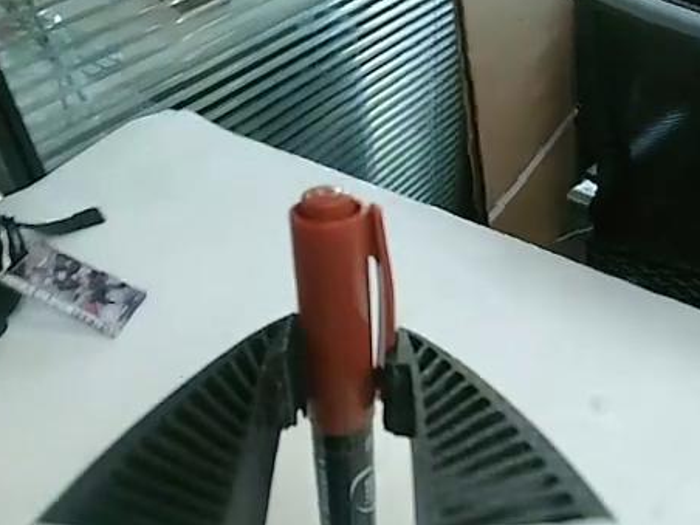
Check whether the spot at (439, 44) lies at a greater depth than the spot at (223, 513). yep
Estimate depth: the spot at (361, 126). 1.202 m
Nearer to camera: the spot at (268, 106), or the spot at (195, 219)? the spot at (195, 219)
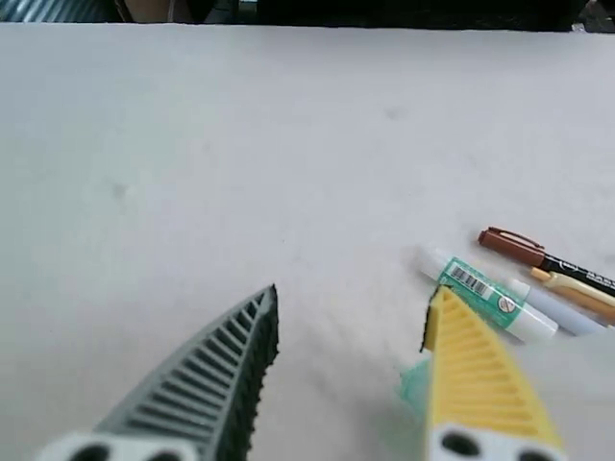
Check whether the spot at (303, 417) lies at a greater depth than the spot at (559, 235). nope
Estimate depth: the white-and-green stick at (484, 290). 0.267 m
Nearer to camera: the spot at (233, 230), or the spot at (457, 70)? the spot at (233, 230)
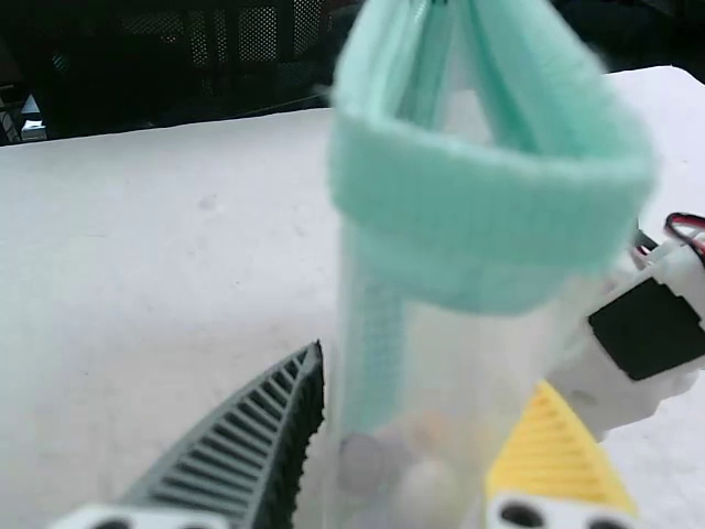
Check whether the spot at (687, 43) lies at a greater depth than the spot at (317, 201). yep
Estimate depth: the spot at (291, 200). 0.388 m
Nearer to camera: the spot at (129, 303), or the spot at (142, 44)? the spot at (129, 303)
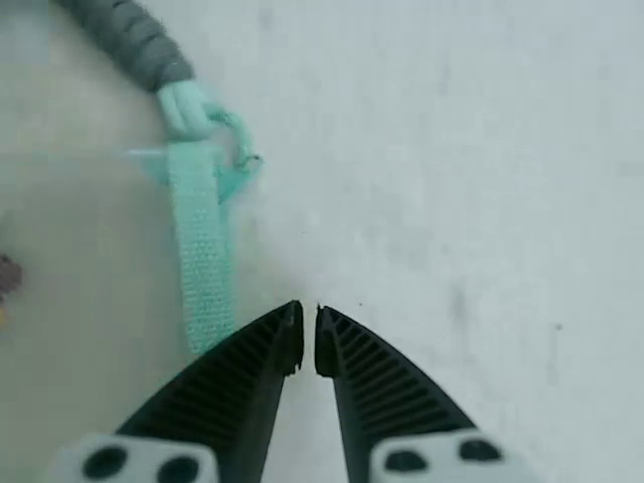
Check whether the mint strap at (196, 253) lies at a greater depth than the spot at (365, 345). yep
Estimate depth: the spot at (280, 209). 0.161 m
